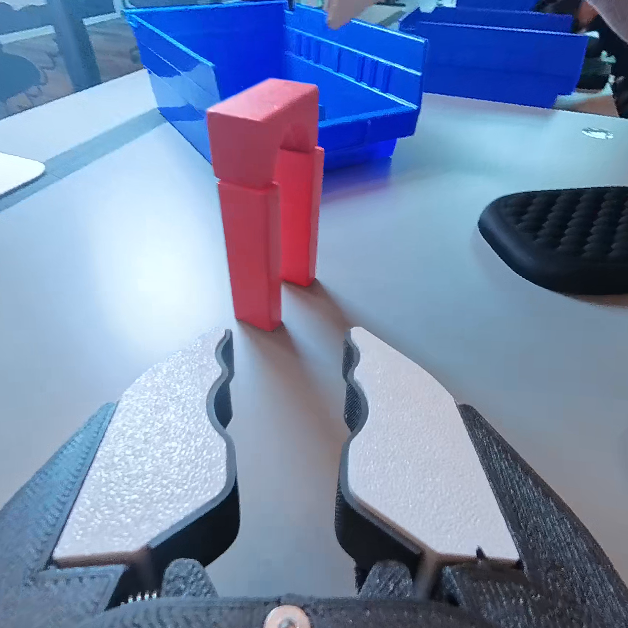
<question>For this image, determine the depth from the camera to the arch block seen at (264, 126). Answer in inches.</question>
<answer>About 7.1 in from the camera.</answer>
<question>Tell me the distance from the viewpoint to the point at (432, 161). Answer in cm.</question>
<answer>About 46.9 cm.</answer>
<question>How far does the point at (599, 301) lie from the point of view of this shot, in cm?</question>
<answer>It's about 29.7 cm away.</answer>
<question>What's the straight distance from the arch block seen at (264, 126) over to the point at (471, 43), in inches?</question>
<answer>Approximately 26.2 in.</answer>
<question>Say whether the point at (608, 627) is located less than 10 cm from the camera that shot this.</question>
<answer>yes</answer>
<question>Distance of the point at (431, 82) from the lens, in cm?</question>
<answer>The point at (431, 82) sits about 74.1 cm away.</answer>
